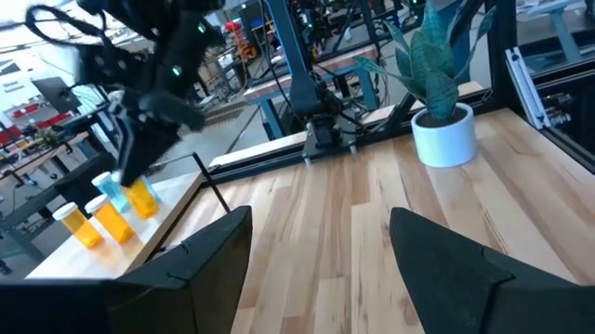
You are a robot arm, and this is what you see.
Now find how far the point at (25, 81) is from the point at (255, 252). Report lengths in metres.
About 4.591 m apart.
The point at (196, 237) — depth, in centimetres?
Estimated at 7.8 cm.
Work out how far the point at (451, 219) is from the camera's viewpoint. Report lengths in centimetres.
It's 41.0 cm away.
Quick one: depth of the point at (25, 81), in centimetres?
The camera is 356.8 cm from the point at (25, 81).
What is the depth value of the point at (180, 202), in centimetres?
Somewhere near 43.4 cm.
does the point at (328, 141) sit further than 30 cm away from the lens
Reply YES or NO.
YES
